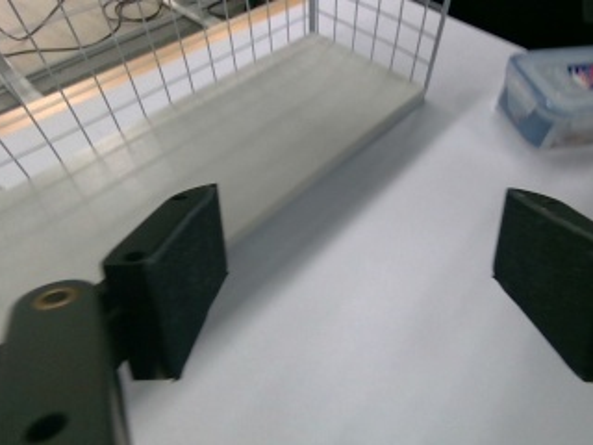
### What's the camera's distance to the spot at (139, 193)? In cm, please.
About 30.8 centimeters.

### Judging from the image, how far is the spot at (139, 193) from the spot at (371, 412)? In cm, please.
22.0 centimeters

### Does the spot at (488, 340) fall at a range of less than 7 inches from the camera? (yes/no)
no

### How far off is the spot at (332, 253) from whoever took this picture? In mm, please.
Looks like 290 millimeters.

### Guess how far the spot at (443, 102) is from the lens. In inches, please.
The camera is 15.5 inches from the spot at (443, 102).

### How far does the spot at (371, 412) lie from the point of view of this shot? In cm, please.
Somewhere near 22.5 centimeters.

